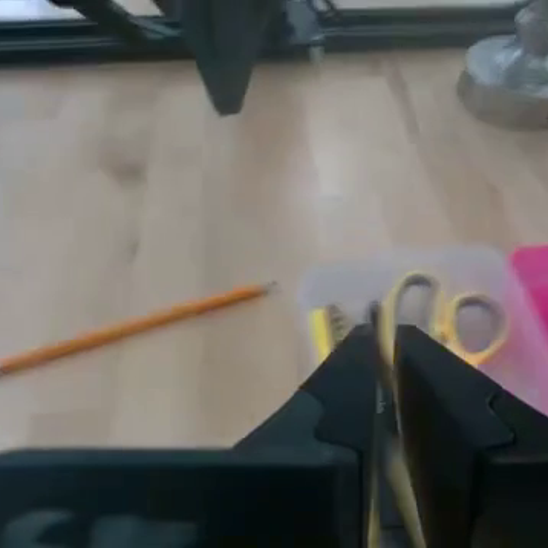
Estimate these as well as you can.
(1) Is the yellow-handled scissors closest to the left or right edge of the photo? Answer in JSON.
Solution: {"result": "right"}
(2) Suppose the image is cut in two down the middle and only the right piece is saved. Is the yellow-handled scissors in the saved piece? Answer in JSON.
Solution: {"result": "yes"}
